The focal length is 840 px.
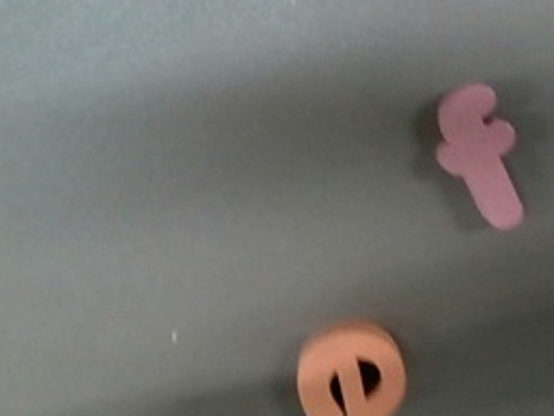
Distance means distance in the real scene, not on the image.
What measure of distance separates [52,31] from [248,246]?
0.063 meters

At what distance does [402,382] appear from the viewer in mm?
194

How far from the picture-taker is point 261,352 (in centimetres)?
20.1

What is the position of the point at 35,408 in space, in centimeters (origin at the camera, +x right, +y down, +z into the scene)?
(-5.6, 4.7, 20.5)

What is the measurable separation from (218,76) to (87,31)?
29mm

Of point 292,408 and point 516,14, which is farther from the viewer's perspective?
point 292,408

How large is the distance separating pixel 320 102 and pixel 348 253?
3.6 centimetres

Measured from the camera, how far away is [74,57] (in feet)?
0.611

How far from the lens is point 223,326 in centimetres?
20.0

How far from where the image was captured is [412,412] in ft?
0.669

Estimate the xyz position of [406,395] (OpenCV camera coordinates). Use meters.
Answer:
(0.032, 0.046, 0.203)

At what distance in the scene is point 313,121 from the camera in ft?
0.617

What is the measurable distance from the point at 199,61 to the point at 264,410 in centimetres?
8.4

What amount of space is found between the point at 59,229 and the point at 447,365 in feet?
0.316

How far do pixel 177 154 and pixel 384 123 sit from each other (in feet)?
0.154

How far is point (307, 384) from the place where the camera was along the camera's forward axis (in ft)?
0.640

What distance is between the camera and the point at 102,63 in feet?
0.612

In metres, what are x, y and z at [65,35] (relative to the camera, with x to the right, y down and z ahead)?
(-0.045, -0.037, 0.185)

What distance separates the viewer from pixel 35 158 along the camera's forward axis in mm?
192
